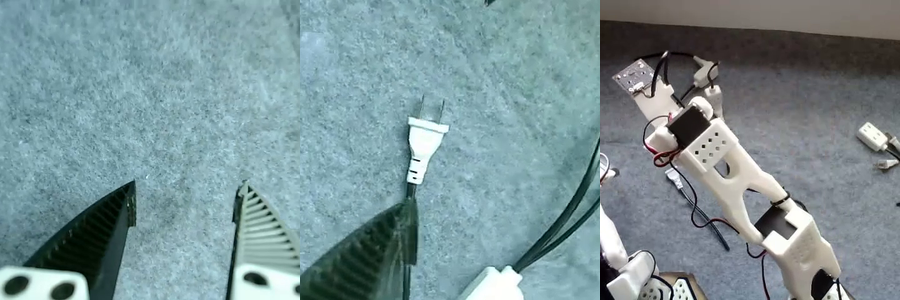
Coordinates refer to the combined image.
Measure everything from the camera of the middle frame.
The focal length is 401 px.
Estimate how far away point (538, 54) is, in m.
0.259
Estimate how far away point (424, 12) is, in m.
0.257
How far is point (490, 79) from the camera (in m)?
0.259
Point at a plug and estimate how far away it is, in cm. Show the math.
Pixel: (424, 142)
Opposite edges: (408, 140), (440, 141)
Size in the image = sqrt((440 - 408)^2 + (141 - 140)^2) = 32 px
True size ≈ 2.0 cm
Depth = focal length * true size / size in the image = 401 * 2.0 / 32 = 25.1 cm
